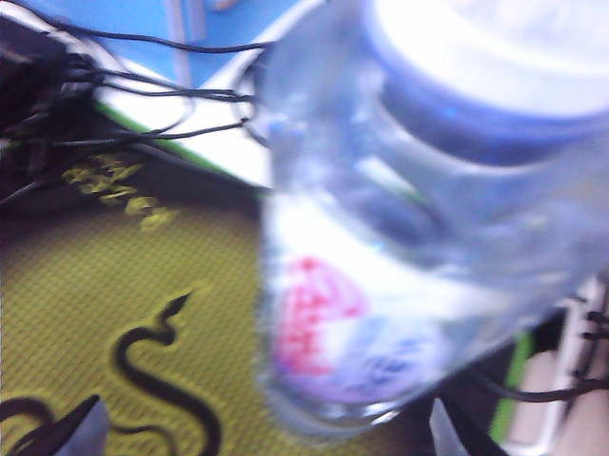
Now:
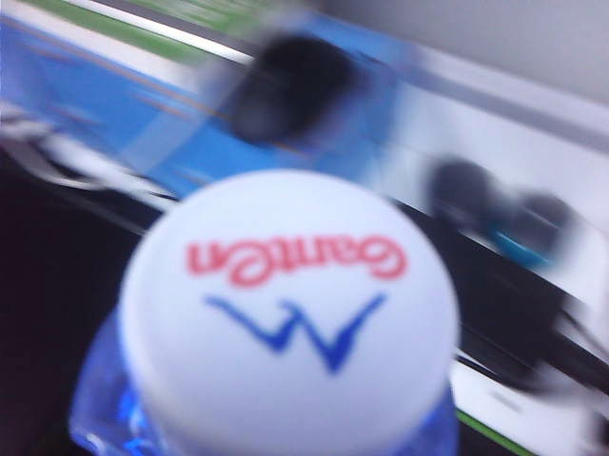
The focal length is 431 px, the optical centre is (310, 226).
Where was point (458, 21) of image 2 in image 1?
out of view
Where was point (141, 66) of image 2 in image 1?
out of view
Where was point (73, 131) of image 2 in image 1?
out of view
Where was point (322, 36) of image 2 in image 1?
out of view
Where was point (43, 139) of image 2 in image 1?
out of view
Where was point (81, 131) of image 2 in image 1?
out of view
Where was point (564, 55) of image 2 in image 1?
out of view
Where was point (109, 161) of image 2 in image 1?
out of view
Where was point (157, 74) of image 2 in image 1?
out of view
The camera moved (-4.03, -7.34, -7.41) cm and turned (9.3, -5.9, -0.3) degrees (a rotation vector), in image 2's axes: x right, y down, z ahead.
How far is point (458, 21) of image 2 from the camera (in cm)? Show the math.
In image 1: out of view, so can't triangulate
Estimated depth ~ 38.8 cm
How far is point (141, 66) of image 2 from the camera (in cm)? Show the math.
In image 1: out of view, so can't triangulate
Estimated depth ~ 33.8 cm
